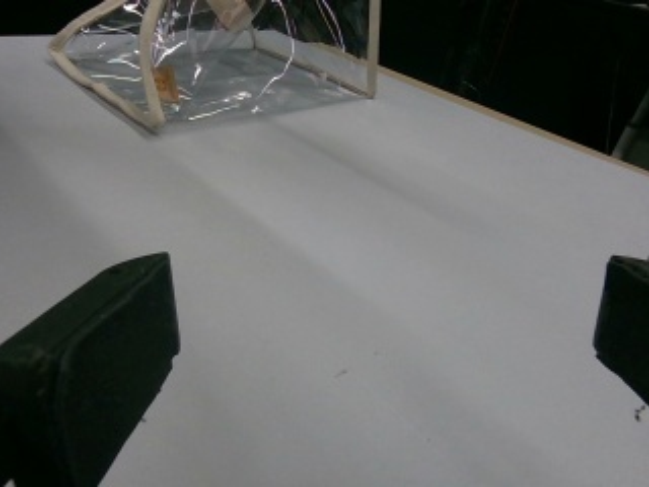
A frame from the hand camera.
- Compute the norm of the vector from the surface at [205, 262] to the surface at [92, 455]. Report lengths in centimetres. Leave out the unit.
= 16.5
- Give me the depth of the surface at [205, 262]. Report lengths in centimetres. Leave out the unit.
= 22.5
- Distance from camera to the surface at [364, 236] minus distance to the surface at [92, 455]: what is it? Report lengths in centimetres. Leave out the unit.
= 19.8
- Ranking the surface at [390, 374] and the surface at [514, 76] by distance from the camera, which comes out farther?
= surface at [514, 76]
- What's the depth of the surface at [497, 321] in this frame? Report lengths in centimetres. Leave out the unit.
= 21.4
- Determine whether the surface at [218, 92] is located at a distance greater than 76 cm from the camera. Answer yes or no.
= No
